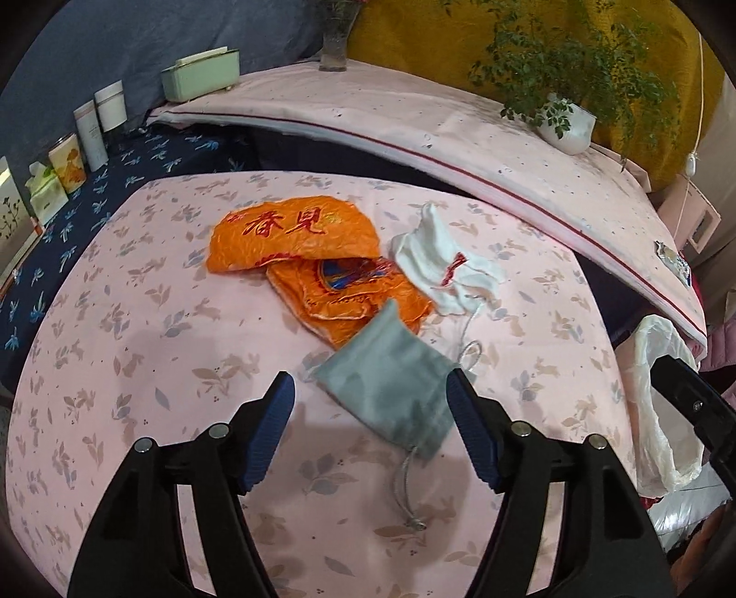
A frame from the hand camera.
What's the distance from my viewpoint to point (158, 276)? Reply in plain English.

Along the camera's viewing axis, point (158, 276) is 22.1 cm out.

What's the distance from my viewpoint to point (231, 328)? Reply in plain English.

Along the camera's viewing axis, point (231, 328) is 19.7 cm out.

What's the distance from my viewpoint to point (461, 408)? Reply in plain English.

Along the camera's viewing axis, point (461, 408) is 9.8 cm out.

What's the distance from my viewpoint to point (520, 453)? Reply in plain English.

Along the camera's viewing axis, point (520, 453) is 6.4 cm out.

